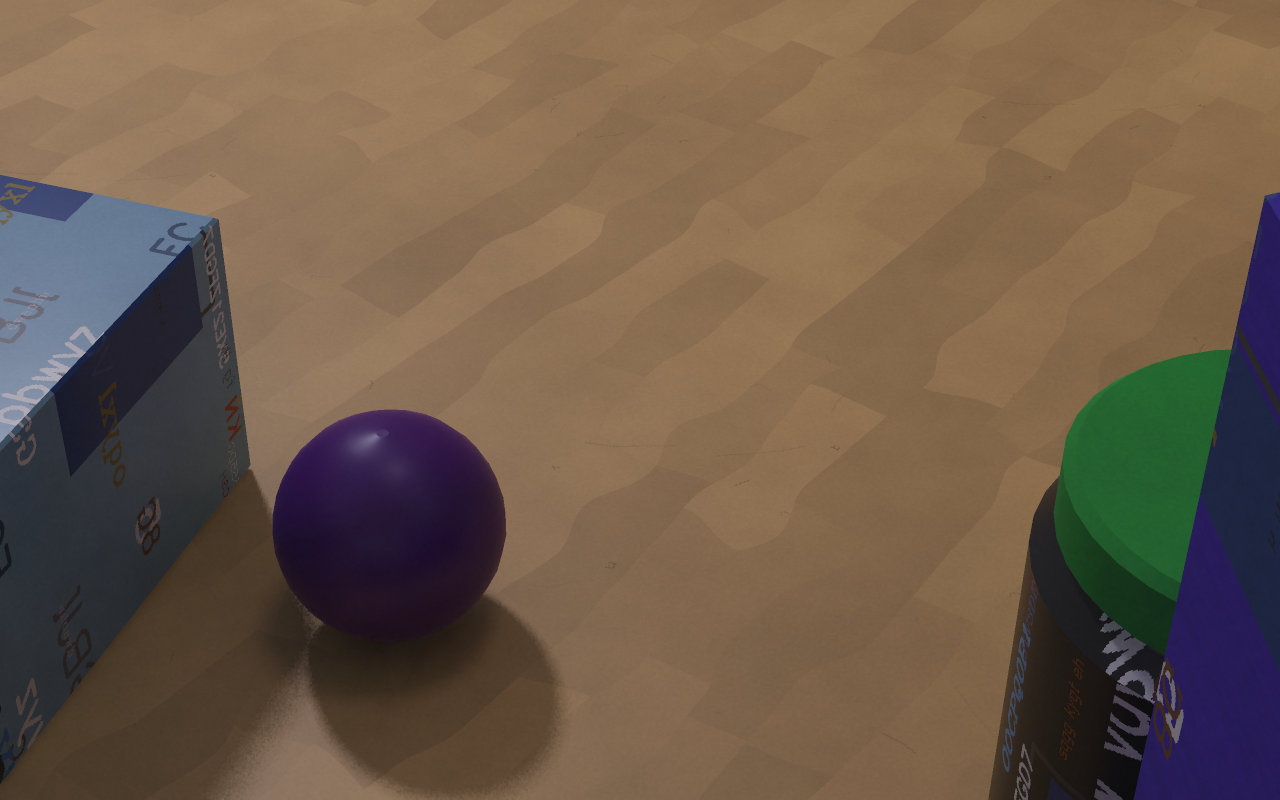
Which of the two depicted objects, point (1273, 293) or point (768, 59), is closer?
point (1273, 293)

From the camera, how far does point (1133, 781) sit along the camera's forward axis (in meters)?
0.338

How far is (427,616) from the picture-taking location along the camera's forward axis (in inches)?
17.03

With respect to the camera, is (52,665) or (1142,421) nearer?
(1142,421)

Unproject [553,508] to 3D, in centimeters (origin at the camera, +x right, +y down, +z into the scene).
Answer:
(-2.0, 2.5, 48.9)

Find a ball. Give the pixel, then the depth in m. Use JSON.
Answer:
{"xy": [389, 525], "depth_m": 0.422}

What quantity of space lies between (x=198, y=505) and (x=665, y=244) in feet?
0.528

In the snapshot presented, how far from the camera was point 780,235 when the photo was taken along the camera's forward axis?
1.913ft

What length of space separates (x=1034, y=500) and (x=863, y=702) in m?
0.080

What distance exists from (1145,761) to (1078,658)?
9.4cm

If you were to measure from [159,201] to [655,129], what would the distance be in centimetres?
14.5

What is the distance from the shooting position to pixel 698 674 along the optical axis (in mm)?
446

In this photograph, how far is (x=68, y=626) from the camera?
432 mm

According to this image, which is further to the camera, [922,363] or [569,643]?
[922,363]

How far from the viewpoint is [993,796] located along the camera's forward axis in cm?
38.7

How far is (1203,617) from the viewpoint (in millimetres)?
222

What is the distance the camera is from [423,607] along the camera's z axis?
1.410 feet

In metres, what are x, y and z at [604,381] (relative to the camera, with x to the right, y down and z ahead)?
(-0.009, -0.005, 0.528)
